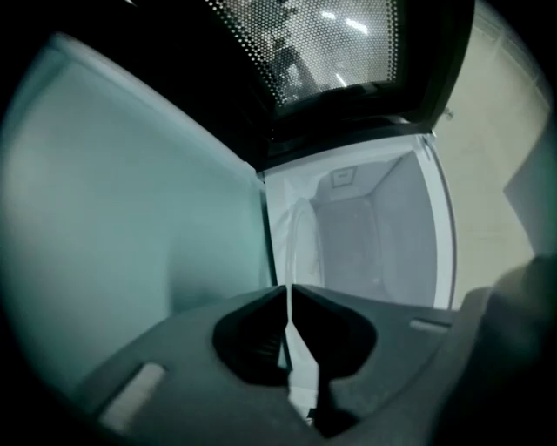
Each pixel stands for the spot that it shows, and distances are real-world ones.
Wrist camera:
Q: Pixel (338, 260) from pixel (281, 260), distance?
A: Approximately 28.7 centimeters.
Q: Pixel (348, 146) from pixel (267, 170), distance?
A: Approximately 12.1 centimeters.
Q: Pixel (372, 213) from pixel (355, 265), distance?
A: Approximately 16.7 centimeters.
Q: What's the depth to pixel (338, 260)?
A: Around 39.5 centimeters.
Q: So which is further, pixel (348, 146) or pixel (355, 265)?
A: Pixel (355, 265) sits farther back.
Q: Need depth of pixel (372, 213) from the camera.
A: Estimated at 35.7 centimeters.
